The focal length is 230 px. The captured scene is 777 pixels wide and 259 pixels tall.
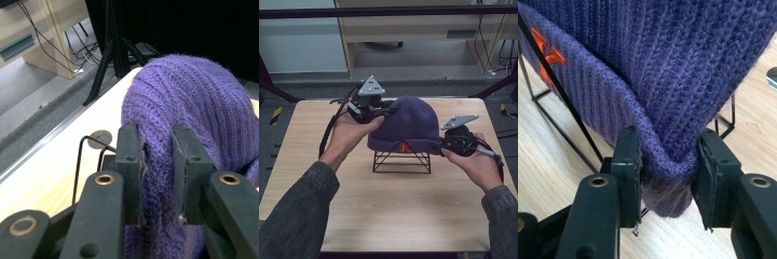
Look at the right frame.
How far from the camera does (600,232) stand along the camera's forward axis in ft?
0.166

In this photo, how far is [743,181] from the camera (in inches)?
2.70

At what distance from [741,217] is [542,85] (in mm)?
290

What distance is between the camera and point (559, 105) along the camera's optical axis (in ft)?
0.927

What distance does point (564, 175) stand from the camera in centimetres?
24.2

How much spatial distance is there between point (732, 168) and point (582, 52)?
0.251 feet

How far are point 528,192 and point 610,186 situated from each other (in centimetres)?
20.4

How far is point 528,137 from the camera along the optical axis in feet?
0.853

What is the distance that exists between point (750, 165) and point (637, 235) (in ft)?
0.471

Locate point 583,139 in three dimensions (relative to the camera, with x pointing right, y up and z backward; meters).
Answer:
(-0.072, -0.012, -0.262)

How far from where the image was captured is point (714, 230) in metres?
0.225

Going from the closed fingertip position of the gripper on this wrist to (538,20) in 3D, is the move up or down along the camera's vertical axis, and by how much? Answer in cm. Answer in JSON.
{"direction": "up", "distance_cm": 6.5}

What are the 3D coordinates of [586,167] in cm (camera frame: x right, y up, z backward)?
(-6.5, -4.1, -24.8)

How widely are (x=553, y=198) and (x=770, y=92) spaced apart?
29.5cm

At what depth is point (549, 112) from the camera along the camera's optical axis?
27.6cm

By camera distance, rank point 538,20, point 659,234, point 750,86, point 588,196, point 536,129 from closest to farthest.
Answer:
point 588,196 < point 538,20 < point 659,234 < point 536,129 < point 750,86

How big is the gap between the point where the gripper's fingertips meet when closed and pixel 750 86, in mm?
249

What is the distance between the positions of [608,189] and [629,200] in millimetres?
12

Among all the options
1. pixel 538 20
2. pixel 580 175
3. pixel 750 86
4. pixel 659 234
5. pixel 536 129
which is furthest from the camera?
pixel 750 86

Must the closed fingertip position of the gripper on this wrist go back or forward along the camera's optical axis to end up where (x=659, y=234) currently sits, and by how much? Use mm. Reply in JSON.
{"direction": "forward", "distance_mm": 108}

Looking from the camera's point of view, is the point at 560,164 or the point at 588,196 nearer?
the point at 588,196

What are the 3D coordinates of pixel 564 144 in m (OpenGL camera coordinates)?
(-0.092, -0.016, -0.259)

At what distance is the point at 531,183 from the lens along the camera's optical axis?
23.6cm

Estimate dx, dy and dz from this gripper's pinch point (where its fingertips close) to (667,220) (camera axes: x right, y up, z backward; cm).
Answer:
(1.1, -8.0, -11.4)

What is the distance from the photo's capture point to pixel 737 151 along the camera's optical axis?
10.50 inches

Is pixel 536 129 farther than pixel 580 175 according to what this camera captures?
Yes

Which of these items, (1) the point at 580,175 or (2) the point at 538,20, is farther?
(1) the point at 580,175
